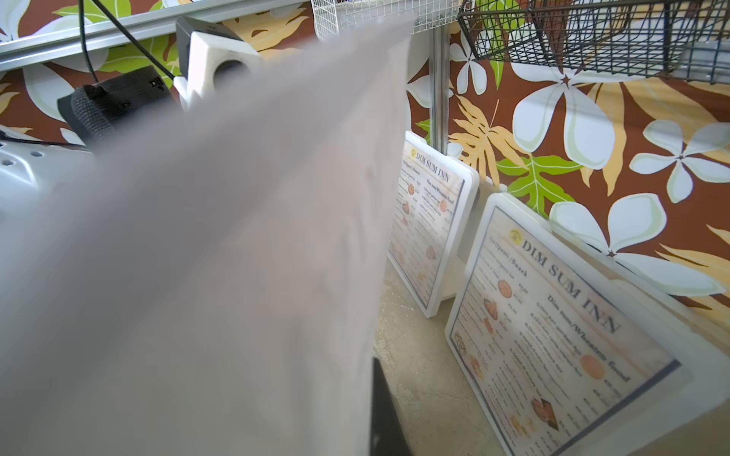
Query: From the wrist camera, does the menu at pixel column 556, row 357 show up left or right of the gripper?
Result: right
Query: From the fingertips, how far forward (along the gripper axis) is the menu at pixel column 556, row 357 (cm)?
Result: 7.0
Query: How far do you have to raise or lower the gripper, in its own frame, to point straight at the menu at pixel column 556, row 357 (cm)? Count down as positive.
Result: 8.0
